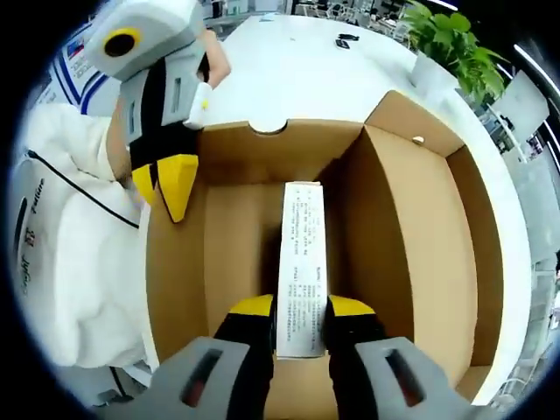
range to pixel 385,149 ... 128 mm
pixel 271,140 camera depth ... 141 mm
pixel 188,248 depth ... 138 mm
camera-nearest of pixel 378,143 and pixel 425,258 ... pixel 425,258
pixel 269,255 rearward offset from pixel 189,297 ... 51 mm
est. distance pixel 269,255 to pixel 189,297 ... 87 mm
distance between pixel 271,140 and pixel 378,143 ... 86 mm
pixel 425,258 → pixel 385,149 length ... 88 mm
